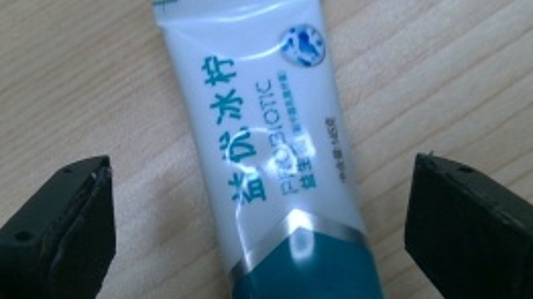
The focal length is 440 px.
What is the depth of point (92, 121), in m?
0.131
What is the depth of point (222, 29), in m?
0.115
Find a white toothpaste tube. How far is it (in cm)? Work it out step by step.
Position in the image: (245, 35)
Opposite edges: (215, 214), (348, 187)
Size in pixels = sqrt((348 - 215)^2 + (214 - 187)^2) = 136 px
True size ≈ 3.2 cm
Depth = focal length * true size / size in pixels = 440 * 3.2 / 136 = 10.4 cm
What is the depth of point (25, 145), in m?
0.133
